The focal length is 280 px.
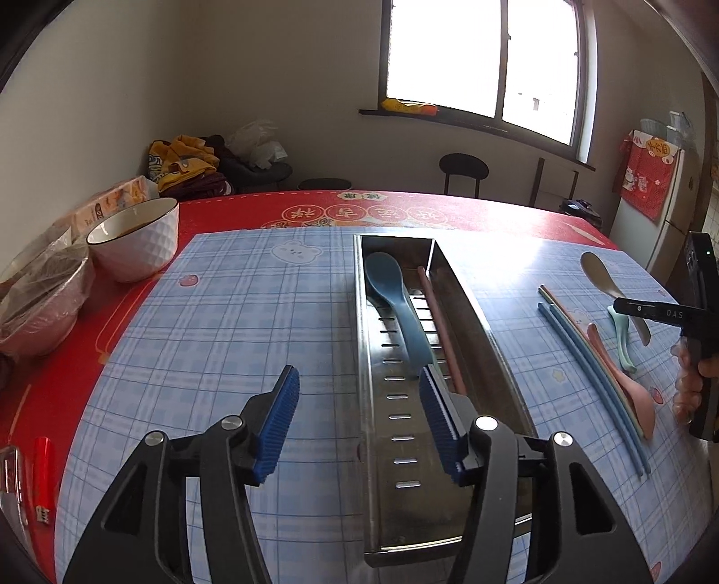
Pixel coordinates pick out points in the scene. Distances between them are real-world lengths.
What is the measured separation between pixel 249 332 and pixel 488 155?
142.9 cm

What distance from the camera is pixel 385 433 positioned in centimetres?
15.8

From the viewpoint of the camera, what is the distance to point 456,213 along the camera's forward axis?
0.490 metres

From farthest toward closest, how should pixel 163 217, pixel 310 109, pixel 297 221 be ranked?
pixel 310 109, pixel 297 221, pixel 163 217

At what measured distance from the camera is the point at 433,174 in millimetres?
1208

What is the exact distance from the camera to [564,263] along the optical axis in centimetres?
36.3

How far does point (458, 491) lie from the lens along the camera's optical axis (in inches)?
4.91

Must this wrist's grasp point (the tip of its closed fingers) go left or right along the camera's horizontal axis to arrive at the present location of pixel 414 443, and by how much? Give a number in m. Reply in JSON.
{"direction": "right", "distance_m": 0.035}

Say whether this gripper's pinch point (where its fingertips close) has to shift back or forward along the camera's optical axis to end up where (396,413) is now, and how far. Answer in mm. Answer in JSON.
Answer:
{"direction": "forward", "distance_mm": 40}

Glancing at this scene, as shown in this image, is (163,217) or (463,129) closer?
(163,217)

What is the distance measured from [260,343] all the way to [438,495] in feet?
0.561

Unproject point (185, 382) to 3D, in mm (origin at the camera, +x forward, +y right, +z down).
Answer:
(176, -131, 64)

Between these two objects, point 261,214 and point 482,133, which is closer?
point 261,214

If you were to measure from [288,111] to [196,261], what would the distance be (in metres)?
1.018

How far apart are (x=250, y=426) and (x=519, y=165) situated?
163.8 centimetres

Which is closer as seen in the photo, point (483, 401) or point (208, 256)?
point (483, 401)

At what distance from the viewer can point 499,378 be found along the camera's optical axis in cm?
15.3

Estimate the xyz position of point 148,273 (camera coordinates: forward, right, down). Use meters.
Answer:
(0.276, -0.263, -0.032)

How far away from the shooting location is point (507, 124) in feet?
3.763

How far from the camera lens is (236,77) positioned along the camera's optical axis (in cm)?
83.7

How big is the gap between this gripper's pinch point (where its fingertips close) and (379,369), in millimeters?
73

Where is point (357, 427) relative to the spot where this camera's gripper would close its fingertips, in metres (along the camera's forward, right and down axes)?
(0.031, 0.000, 0.046)

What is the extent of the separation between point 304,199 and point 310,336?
1.210 ft

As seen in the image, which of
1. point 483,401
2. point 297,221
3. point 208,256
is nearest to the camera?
point 483,401

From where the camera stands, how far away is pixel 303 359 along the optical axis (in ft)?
0.670

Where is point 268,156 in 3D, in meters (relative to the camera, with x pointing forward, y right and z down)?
(0.892, -0.327, -0.529)

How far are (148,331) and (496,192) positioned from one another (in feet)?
5.105
